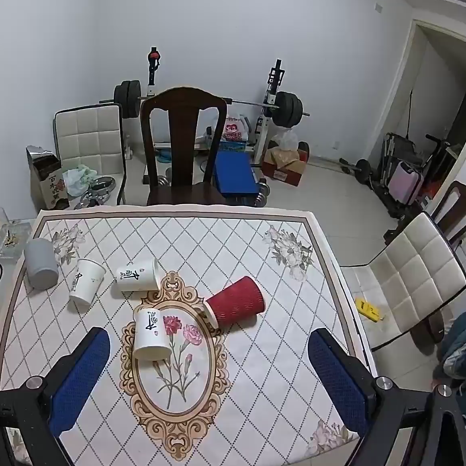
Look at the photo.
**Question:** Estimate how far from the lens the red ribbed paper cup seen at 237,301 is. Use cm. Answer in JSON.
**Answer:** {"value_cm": 48.3}

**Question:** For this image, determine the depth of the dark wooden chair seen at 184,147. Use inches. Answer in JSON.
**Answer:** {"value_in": 46.1}

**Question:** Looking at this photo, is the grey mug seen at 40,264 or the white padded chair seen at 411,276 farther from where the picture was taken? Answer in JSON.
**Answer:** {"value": "white padded chair"}

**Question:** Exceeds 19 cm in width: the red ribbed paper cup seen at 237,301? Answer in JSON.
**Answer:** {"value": false}

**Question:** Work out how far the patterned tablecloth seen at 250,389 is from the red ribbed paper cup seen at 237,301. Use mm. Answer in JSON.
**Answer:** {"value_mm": 182}

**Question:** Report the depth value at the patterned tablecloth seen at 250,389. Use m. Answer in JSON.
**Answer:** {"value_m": 0.441}

